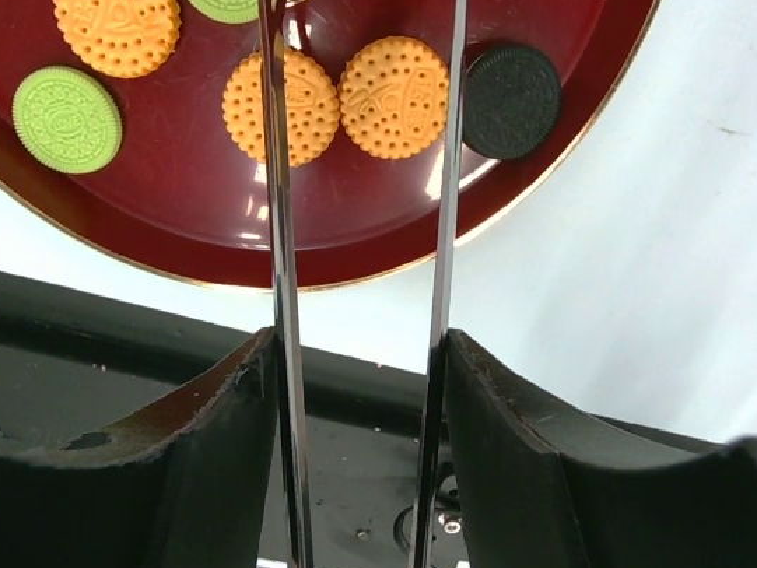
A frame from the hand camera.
In a sideways sweep starting at the far right edge of the camera view, does the gripper line up with the green cookie at (x=69, y=126) before or after its current spot?
After
Right or left: which direction should I push the red plate at (x=178, y=204) to close its gap with the photo's centre line?
Right
Should a rope on the red plate at (x=178, y=204) be pulled leftwards to centre it in the frame?
No
